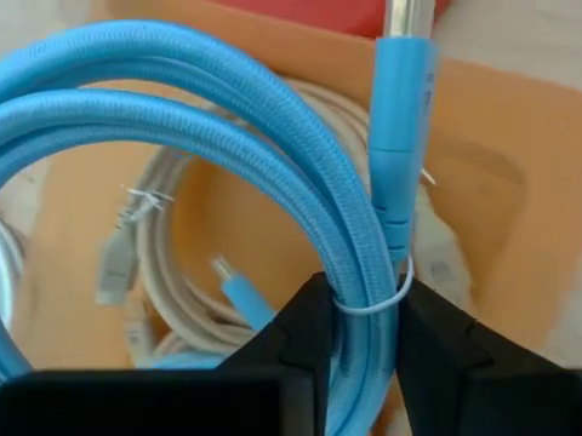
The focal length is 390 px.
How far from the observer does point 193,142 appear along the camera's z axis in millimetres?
89

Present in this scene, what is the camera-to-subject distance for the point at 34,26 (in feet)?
0.90

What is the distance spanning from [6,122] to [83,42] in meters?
0.02

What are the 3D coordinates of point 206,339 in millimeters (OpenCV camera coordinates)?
(-39, 57, 188)

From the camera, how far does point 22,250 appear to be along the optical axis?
28.1 cm

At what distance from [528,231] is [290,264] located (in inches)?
4.38

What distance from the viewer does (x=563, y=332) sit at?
0.490 feet

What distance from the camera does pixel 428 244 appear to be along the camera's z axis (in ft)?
0.53

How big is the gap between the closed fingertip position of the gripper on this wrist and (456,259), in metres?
0.07

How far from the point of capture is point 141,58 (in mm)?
89

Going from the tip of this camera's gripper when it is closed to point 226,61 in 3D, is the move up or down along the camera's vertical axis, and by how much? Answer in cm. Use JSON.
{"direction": "up", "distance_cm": 5.3}

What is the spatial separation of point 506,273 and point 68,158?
0.867 ft

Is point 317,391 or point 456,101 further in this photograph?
point 456,101

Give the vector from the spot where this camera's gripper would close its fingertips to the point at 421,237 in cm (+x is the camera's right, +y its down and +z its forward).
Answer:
(3.6, -1.1, 5.3)

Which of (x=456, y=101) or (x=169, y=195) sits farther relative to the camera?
(x=169, y=195)

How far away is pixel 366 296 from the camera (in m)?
0.09

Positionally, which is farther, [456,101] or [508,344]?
[456,101]

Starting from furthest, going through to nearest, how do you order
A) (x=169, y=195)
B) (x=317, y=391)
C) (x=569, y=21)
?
(x=169, y=195) > (x=569, y=21) > (x=317, y=391)

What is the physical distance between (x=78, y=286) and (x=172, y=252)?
0.348 feet

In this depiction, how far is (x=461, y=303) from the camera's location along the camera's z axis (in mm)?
160

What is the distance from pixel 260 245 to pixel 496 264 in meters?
0.12

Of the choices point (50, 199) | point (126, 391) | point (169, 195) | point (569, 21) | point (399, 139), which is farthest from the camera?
point (50, 199)

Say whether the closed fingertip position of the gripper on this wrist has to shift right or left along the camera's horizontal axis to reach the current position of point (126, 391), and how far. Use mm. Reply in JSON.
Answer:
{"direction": "left", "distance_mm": 33}

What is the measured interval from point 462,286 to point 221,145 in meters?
0.12

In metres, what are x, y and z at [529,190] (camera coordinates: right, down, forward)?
(0.098, -0.011, 0.154)

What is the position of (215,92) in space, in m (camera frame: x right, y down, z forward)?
(-0.017, -0.028, 0.089)

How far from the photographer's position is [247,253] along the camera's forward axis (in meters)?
0.21
